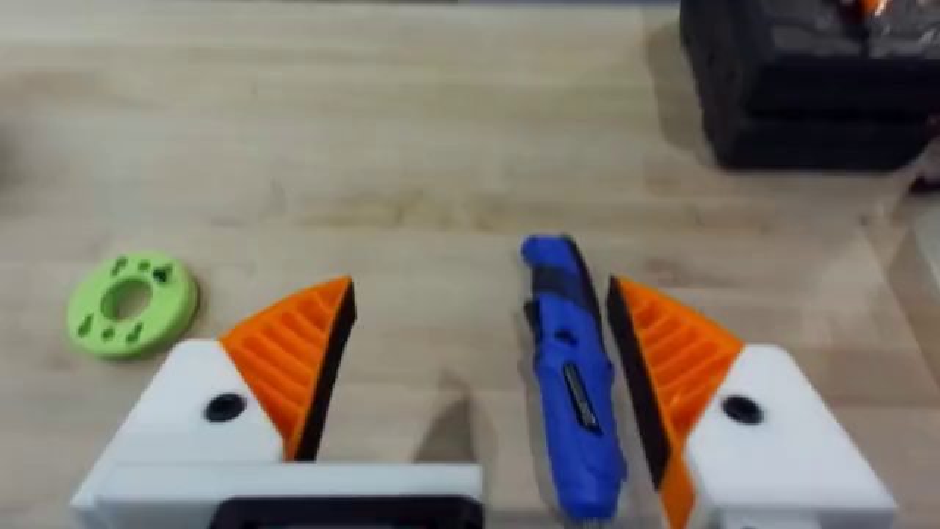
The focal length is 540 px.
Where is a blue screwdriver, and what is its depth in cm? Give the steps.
Location: (563, 309)
Edges: (539, 383), (613, 371)
Size in the image = √((613 - 539)² + (383 - 371)²) = 75 px
Actual size ≈ 5.2 cm
Distance from the camera = focal length · actual size / size in the image = 540 · 5.2 / 75 = 37.4 cm
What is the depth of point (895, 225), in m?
0.468
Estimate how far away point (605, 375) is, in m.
0.369
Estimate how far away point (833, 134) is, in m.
0.451
